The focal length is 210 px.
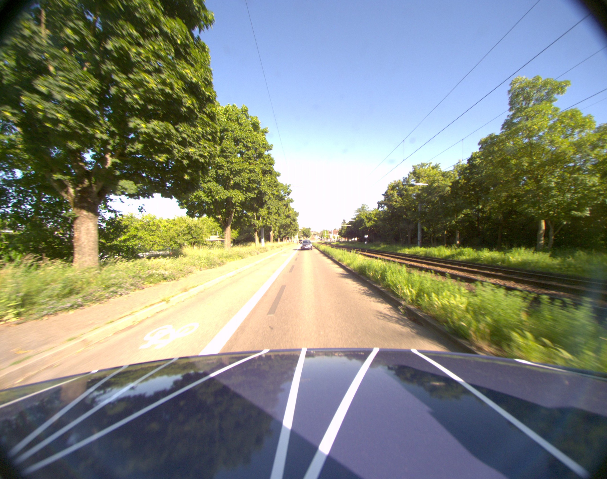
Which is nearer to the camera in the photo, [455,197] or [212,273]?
[212,273]

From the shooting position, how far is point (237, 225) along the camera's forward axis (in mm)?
25167

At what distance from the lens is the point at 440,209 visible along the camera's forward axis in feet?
81.8

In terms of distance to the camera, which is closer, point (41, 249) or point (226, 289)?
point (226, 289)

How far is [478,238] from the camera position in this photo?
98.5 feet

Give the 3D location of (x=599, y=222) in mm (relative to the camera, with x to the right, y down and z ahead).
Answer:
(25980, -1745, 18803)

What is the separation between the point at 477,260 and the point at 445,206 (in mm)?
14854

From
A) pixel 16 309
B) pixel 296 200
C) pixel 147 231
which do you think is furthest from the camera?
pixel 147 231

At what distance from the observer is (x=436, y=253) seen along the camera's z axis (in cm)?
1629

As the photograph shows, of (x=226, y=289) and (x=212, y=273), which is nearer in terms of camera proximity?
(x=226, y=289)

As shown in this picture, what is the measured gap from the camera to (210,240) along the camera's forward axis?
57.2 metres

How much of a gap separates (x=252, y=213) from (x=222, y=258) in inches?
495

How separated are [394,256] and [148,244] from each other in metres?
49.1

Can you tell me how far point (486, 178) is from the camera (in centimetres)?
1793

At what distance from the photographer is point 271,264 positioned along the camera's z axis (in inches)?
598

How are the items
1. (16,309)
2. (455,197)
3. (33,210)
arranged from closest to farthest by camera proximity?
1. (16,309)
2. (33,210)
3. (455,197)

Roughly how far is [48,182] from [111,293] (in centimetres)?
337

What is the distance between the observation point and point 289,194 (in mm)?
44270

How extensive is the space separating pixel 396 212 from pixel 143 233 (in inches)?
2052

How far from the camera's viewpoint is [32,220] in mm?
9917

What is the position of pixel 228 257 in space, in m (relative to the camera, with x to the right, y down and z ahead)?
(-5.32, 1.09, 14.95)

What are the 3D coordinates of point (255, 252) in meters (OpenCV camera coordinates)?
(-5.09, 1.06, 22.23)

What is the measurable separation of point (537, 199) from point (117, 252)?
29530 millimetres
